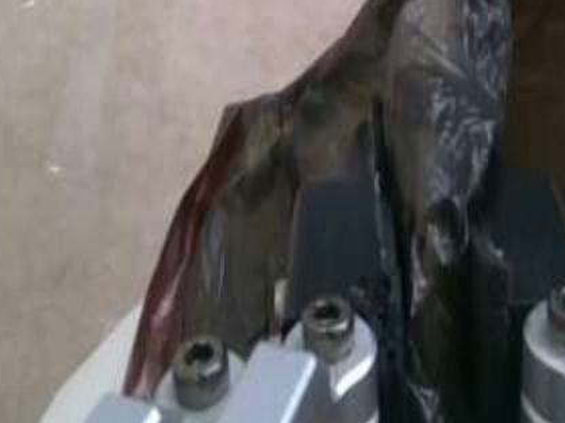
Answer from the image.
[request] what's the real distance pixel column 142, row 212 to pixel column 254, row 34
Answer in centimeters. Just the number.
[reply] 24.5
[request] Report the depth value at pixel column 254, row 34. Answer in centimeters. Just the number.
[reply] 84.4
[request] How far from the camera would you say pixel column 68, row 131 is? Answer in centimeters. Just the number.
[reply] 75.7
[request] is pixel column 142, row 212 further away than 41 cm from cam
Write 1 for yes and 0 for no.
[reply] 1
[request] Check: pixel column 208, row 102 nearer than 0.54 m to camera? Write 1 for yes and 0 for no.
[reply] 0
